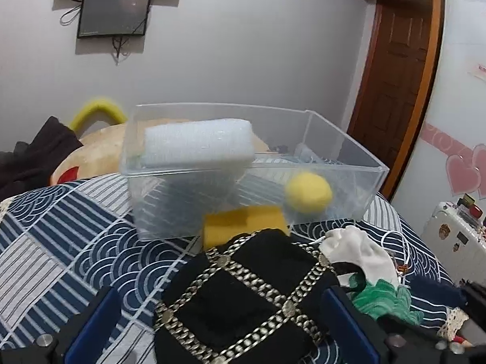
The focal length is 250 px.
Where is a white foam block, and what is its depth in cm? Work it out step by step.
Location: (198, 142)
Endpoints: (141, 150), (253, 141)
Span in pixels = √((253 - 141)² + (150 - 141)²) = 112 px
Real span ≈ 7.8 cm
Distance = focal length × real span / span in pixels = 250 × 7.8 / 112 = 17.4 cm
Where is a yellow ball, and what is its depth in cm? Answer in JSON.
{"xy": [308, 192], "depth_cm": 21.1}
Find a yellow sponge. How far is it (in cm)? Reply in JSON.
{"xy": [244, 220], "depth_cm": 19.3}
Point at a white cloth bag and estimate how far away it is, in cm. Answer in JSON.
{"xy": [361, 252], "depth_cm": 18.8}
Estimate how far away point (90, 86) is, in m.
1.150
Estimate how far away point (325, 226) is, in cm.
24.9
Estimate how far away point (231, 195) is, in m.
0.190
